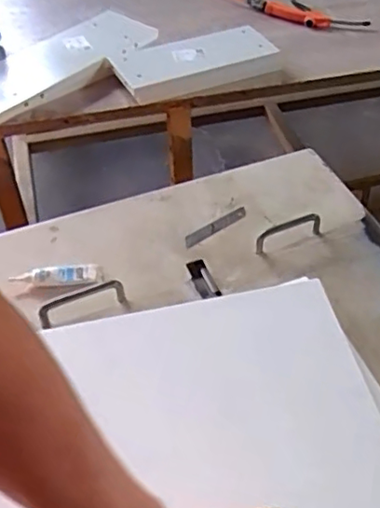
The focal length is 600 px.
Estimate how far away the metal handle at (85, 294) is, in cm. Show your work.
Edges: (38, 315), (125, 293)
True size ≈ 10.4 cm
Size in the image = √((125 - 38)² + (315 - 293)²) = 90 px
Distance from the camera = focal length · true size / size in the image = 600 · 10.4 / 90 = 69.3 cm
